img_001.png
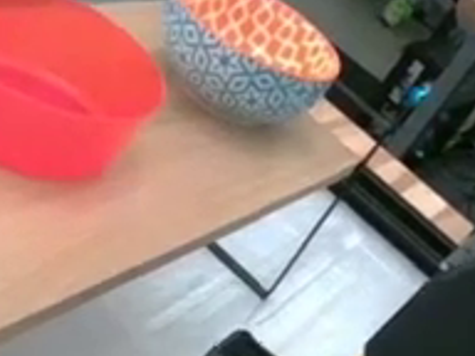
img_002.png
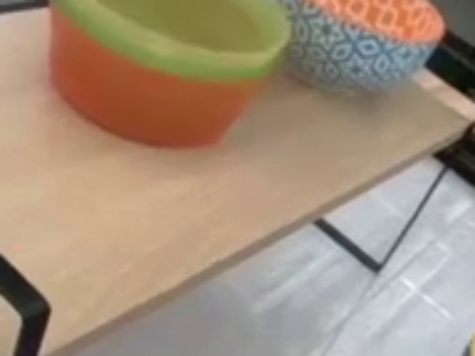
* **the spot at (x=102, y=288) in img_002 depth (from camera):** 12.1 in.
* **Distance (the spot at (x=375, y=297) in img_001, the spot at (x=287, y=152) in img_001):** 10.3 in.
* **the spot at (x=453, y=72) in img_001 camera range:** 89.2 in.
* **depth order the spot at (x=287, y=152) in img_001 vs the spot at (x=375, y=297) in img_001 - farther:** The spot at (x=375, y=297) in img_001.
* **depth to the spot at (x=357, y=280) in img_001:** 29.5 in.
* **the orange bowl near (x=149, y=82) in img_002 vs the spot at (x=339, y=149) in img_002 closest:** The orange bowl near (x=149, y=82) in img_002.
